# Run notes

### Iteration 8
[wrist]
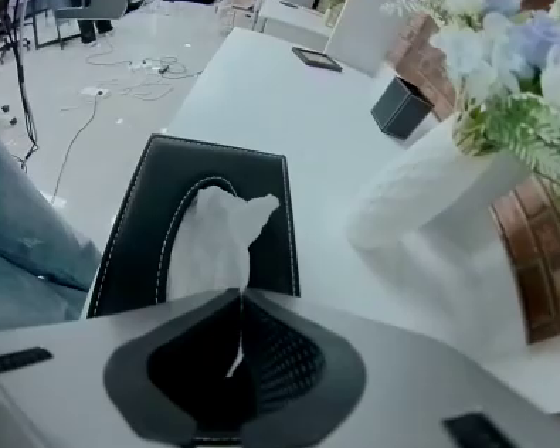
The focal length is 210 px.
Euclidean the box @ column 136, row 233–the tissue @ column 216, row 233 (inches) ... 2.0

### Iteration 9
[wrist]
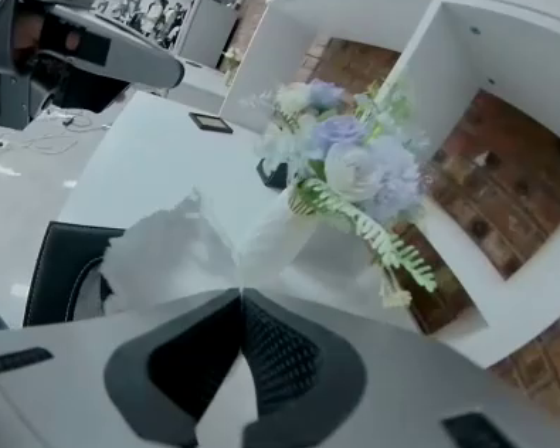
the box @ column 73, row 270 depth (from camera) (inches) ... 5.2
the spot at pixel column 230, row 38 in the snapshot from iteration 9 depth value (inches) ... 77.9
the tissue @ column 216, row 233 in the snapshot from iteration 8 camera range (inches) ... 5.0
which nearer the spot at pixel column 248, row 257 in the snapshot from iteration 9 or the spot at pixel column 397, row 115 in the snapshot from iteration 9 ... spot at pixel column 397, row 115 in the snapshot from iteration 9
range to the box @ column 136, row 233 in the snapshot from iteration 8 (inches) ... 4.5
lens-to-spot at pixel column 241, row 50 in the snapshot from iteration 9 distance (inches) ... 62.3
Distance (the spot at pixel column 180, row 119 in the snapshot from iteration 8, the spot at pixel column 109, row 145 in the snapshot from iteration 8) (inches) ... 36.6
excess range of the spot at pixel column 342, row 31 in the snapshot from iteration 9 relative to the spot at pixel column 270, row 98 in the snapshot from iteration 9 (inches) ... 11.1
